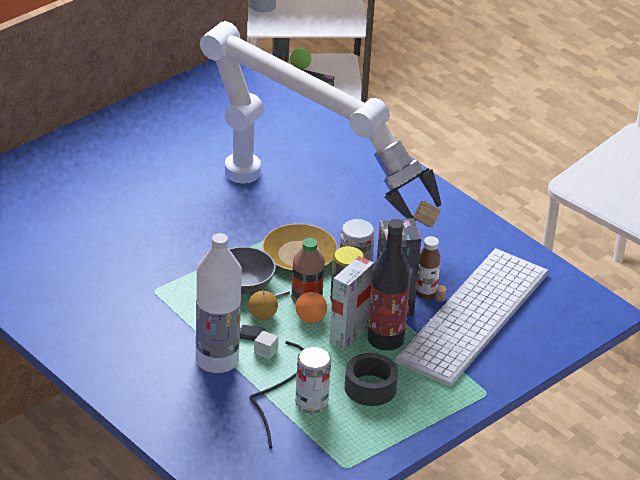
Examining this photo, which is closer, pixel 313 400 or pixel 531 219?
pixel 313 400

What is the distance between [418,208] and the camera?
4.55m

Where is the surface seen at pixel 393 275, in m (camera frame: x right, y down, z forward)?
(0.146, 0.071, 4.231)

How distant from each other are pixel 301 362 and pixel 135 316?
1.463 feet

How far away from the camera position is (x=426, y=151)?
627.8cm

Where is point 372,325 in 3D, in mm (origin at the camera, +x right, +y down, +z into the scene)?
(107, 174, 4329)

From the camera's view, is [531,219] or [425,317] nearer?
[425,317]

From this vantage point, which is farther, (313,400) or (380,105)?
(380,105)

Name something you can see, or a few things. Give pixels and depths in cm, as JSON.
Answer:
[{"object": "cube", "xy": [426, 213], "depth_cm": 452.6}, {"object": "plate", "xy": [291, 243], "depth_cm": 460.2}]

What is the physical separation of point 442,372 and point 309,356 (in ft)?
1.00

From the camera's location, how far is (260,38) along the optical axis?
6.71 m

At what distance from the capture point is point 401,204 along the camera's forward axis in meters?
4.52

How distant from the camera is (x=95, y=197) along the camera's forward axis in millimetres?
4706

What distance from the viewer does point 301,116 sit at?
4.98 m

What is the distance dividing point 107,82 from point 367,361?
3.550ft

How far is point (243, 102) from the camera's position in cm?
465.9

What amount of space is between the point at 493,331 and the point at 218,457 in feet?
2.20

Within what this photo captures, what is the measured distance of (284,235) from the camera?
4609 mm
